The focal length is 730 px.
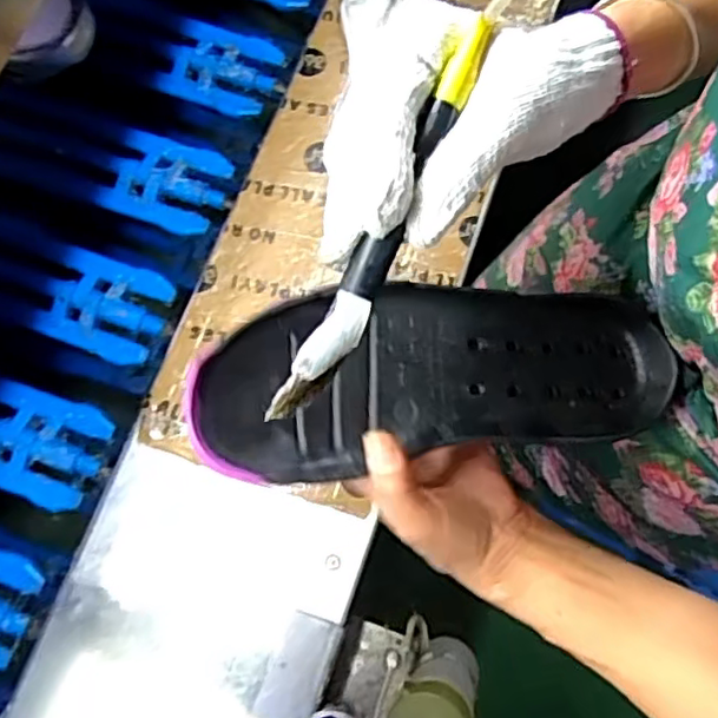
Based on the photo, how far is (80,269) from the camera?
779 mm

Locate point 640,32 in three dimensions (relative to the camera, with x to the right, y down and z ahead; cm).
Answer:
(13.1, -15.2, 31.1)

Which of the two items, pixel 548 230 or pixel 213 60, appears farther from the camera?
pixel 213 60

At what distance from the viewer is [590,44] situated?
0.966ft

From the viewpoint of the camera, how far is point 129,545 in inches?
28.05

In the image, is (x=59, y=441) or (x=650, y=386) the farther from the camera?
(x=59, y=441)

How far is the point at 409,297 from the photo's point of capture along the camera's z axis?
397 mm

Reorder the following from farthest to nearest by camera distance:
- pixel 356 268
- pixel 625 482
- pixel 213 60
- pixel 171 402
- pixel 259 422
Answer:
pixel 213 60 → pixel 171 402 → pixel 625 482 → pixel 259 422 → pixel 356 268

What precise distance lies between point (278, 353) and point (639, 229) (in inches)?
8.85

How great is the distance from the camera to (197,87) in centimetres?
79.7

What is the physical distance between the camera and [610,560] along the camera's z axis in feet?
1.343

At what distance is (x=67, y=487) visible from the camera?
0.752 metres

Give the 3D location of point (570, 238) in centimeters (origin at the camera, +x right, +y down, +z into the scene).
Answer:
(14.7, -8.4, 49.0)

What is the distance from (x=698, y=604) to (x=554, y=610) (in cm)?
7.7

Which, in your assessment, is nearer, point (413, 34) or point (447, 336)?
point (447, 336)

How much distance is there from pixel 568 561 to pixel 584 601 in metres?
0.021

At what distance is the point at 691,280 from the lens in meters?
0.275

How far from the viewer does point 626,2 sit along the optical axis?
322mm

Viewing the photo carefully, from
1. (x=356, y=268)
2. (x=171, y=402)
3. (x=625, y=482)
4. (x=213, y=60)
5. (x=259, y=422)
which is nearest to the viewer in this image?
(x=356, y=268)

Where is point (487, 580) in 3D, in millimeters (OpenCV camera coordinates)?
(70, 115, 406)

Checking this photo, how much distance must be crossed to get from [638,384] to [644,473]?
8.3 cm

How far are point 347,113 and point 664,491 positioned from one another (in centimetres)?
45.4

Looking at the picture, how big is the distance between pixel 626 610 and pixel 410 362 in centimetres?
17.1
